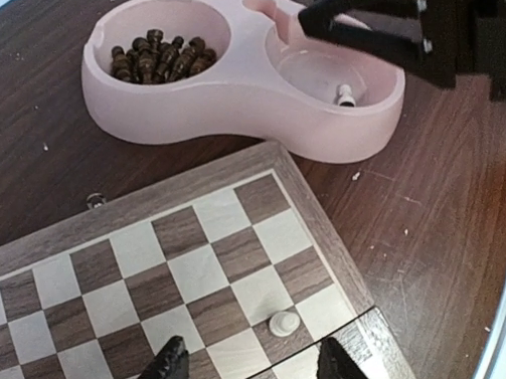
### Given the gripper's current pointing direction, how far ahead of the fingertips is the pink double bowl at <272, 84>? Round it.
8 in forward.

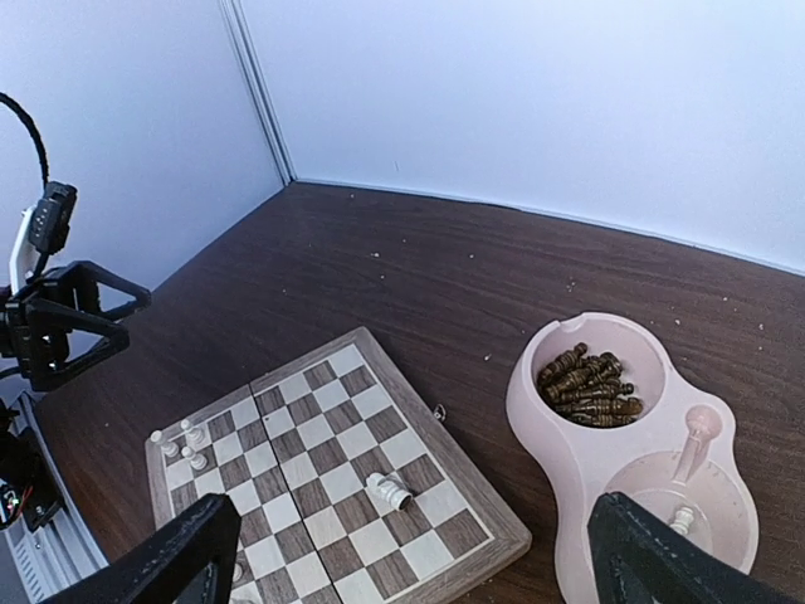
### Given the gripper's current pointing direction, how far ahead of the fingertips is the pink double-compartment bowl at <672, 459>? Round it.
5 in forward.

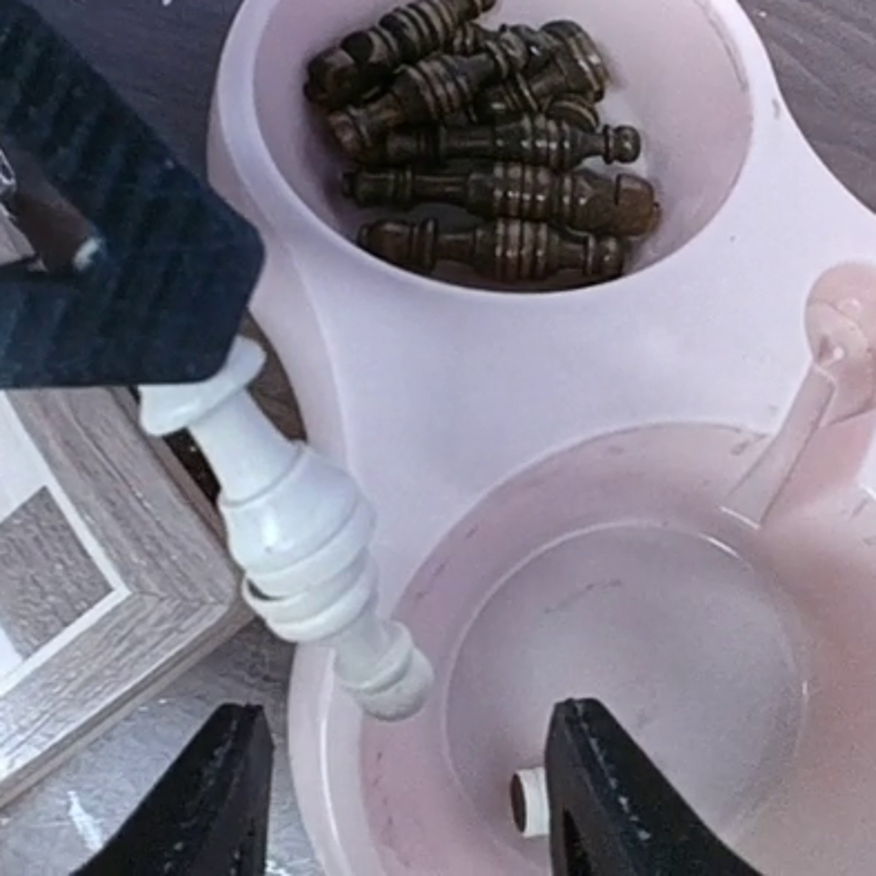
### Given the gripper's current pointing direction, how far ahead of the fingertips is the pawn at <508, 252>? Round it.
5 in forward.

